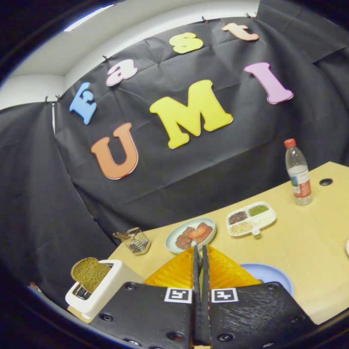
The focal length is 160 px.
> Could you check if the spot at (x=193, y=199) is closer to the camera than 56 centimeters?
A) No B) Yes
A
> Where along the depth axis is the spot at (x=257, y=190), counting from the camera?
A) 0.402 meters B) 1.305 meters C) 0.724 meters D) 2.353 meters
C
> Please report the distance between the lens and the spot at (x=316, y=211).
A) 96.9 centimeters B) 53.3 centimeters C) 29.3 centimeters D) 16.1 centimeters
C
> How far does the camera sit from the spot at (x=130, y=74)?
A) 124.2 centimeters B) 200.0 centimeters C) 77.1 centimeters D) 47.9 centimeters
C
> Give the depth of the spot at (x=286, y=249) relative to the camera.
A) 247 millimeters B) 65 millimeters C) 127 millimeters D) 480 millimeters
A
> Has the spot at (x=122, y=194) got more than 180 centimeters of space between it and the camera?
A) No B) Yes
A
